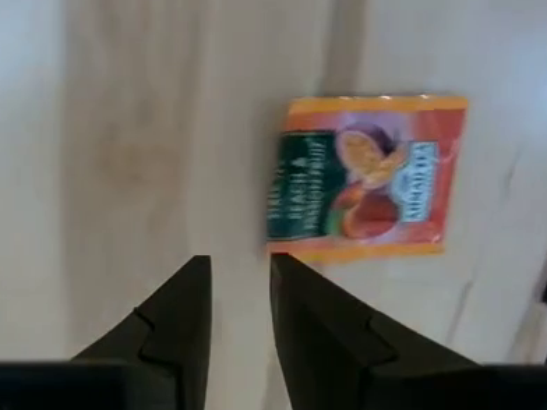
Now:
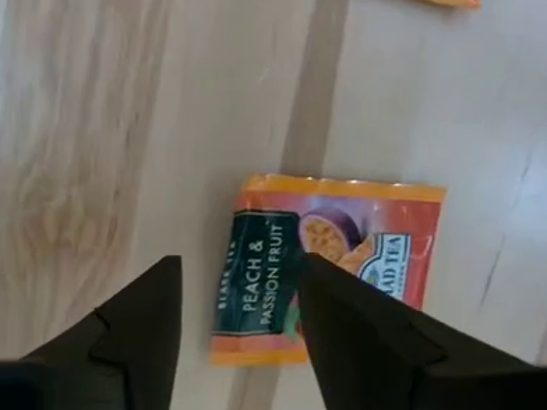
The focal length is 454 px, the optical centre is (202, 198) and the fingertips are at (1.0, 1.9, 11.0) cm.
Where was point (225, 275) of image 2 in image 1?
[274, 190]
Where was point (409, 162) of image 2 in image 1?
[436, 74]
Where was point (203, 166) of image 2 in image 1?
[250, 95]
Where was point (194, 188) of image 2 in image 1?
[244, 116]
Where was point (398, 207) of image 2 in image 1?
[426, 116]
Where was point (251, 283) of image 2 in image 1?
[297, 195]
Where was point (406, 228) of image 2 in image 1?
[433, 135]
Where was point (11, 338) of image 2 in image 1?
[99, 257]
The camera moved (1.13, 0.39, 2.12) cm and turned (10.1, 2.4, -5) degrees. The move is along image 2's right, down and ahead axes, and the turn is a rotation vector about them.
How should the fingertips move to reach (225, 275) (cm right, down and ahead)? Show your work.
In image 1: (274, 190)
Lens distortion: small
Corrected for the turn = (274, 190) rotated by (-10.1, -2.4, 5) degrees = (252, 276)
Shift in x = 252 - 225 = 27 px
Pixels from centre = 252 - 202 = 50 px
Depth = (focal length * move right - pixels from centre * move ahead) / shift = (454 * 1.13 - 50 * 2.12) / 27 = (513.02 - 106) / 27 = 407.02 / 27 = 15.1 cm
Right of the camera = (x - centre x) * depth / focal length = (225 - 202) * 15.1 / 454 = 0.8 cm
Down from the camera = (y - centre y) * depth / focal length = (275 - 198) * 15.1 / 454 = 2.6 cm
Offset = (right, down, depth) - fingertips = (0.8, 2.6, 15.1) - (1.0, 1.9, 11.0) = (-0.2, 0.7, 4.1) cm
Is that point where the fingertips would close? no
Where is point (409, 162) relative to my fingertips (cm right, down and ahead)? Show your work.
In image 1: (436, 74)
Lens distortion: small
Corrected for the turn = (436, 74) rotated by (-10.1, -2.4, 5) degrees = (412, 177)
Shift in y = 177 - 162 = 15 px
Pixels from centre = 177 - 198 = -21 px
Depth = (focal length * move down - pixels from centre * move ahead) / shift = (454 * 0.39 - (-21) * 2.12) / 15 = (177.06 - (-44.52)) / 15 = 221.58 / 15 = 14.8 cm
Right of the camera = (x - centre x) * depth / focal length = (409 - 202) * 14.8 / 454 = 6.7 cm
Down from the camera = (y - centre y) * depth / focal length = (162 - 198) * 14.8 / 454 = -1.2 cm
Offset = (right, down, depth) - fingertips = (6.7, -1.2, 14.8) - (1.0, 1.9, 11.0) = (5.7, -3.1, 3.8) cm
Is that point where the fingertips would close? no
